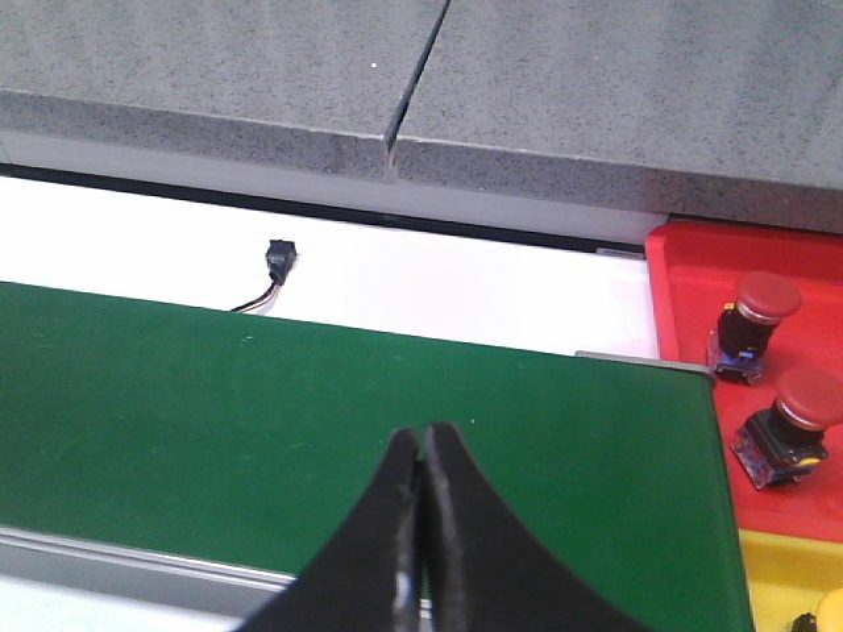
Q1. What distance along the pointing axis separates the jaws from the yellow tray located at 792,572?
1: 37.2 centimeters 2: 18.0 centimeters
A1. 2: 18.0 centimeters

Q2. In the photo, does the red button located at 771,295 appear to the left of the hand?
1: Yes 2: No
A2. 2: No

Q3. sideways move needed to align with the yellow tray?
1: 19.6 centimeters to the right 2: 19.6 centimeters to the left
A3. 1: 19.6 centimeters to the right

